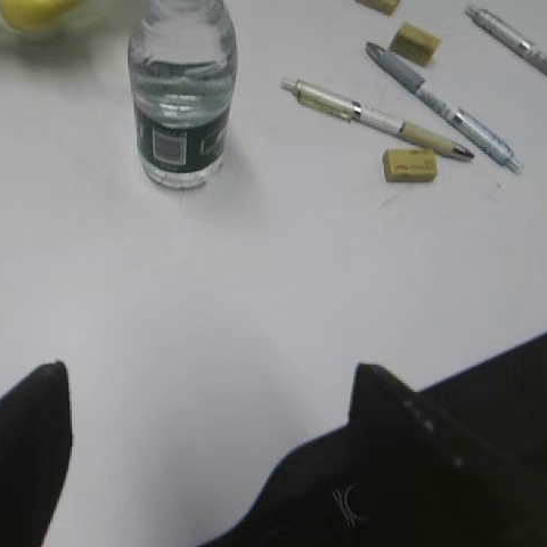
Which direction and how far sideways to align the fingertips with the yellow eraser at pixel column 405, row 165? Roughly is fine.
Right by 14 centimetres

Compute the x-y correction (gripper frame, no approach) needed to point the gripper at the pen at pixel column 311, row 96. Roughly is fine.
Right by 8 centimetres and up by 3 centimetres

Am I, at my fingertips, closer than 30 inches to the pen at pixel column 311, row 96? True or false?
True

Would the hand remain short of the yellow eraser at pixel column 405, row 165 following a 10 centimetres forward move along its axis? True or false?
True

